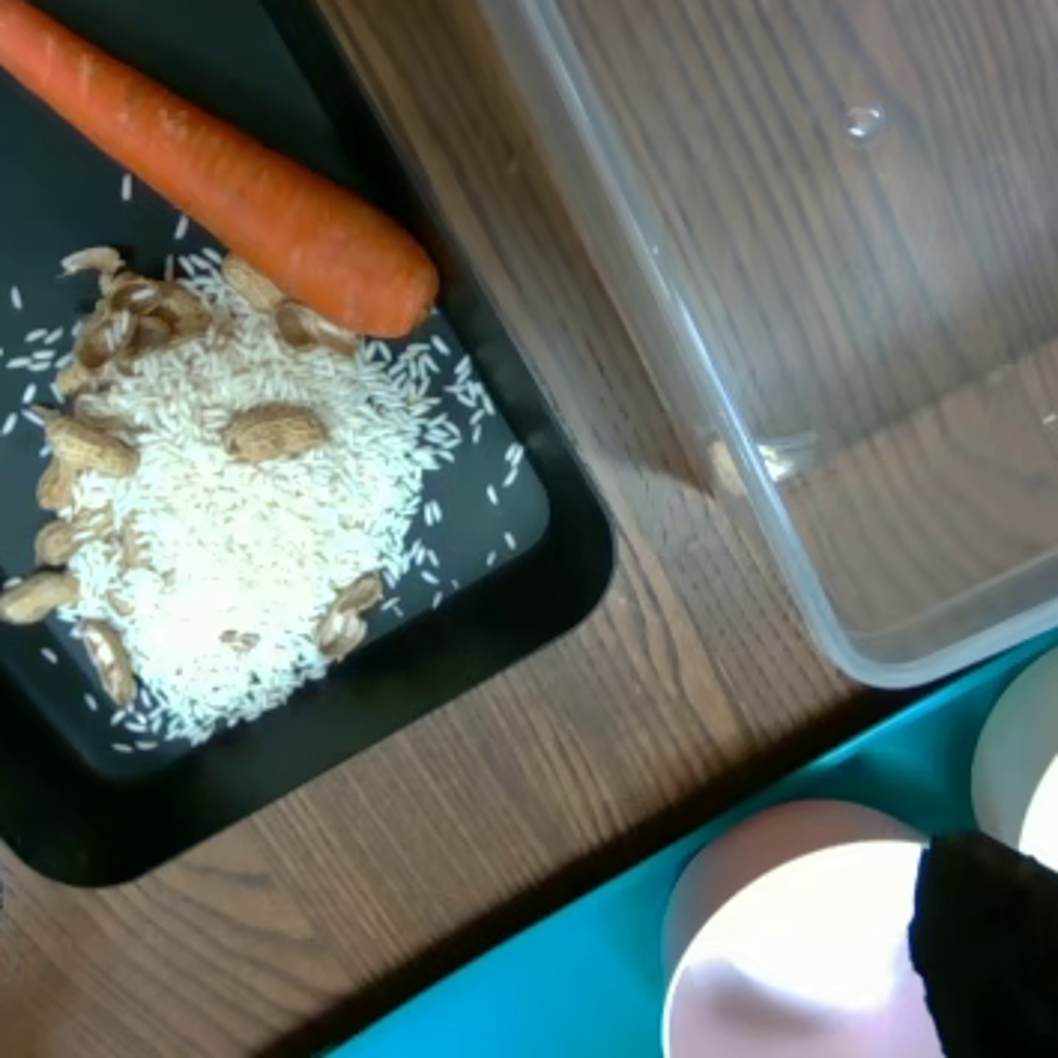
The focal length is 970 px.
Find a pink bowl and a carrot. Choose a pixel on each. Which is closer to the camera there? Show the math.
Pink bowl: at (790, 910), depth: about 32.9 cm
Carrot: at (345, 261), depth: about 23.8 cm
Comparison: 23.8 < 32.9
Closer to the camera: carrot
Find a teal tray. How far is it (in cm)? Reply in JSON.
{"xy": [557, 996], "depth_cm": 34.4}
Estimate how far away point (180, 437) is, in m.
0.26
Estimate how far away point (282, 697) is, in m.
0.30
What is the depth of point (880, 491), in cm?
30.2
